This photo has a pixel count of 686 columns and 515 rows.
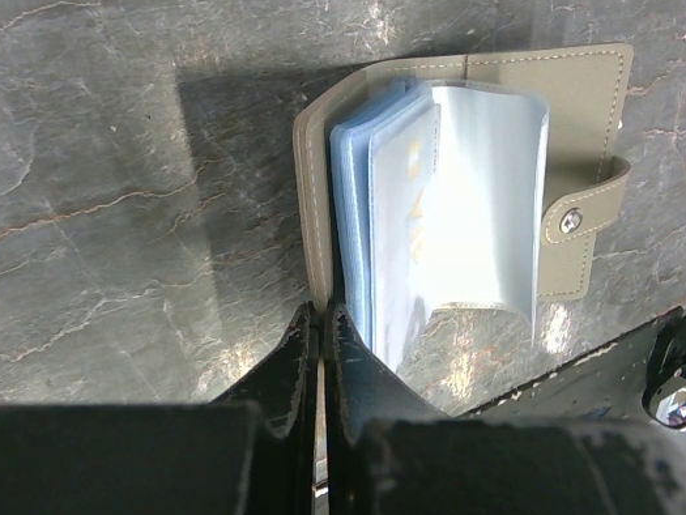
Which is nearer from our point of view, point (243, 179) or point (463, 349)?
point (243, 179)

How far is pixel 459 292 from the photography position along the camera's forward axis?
0.675 feet

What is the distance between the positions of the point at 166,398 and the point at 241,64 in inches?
4.58

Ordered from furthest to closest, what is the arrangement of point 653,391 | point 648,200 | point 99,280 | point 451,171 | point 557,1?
point 653,391 → point 648,200 → point 557,1 → point 451,171 → point 99,280

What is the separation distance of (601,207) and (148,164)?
0.154m

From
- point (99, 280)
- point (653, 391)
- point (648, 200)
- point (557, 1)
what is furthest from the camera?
point (653, 391)

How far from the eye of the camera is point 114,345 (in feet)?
0.534

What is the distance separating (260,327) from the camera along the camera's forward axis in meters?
0.190

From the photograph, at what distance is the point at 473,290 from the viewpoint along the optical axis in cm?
20.5

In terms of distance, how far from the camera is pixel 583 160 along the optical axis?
19.0 cm

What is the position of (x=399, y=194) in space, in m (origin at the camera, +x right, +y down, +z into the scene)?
(0.016, -0.018, 0.144)

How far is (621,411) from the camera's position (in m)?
0.401

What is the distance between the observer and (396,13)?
16.7cm

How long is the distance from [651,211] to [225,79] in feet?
0.883

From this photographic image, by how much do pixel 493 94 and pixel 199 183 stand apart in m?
0.096

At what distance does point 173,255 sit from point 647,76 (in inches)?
9.37

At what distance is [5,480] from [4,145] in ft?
0.400

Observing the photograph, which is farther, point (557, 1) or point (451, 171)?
point (557, 1)

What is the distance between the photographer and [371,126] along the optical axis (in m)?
0.125

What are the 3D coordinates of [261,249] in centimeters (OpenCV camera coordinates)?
(-2.8, -0.3, 17.7)

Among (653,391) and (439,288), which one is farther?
(653,391)

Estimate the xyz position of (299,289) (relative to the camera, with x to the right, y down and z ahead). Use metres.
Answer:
(-0.016, 0.012, 0.192)

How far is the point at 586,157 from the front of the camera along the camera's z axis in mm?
190
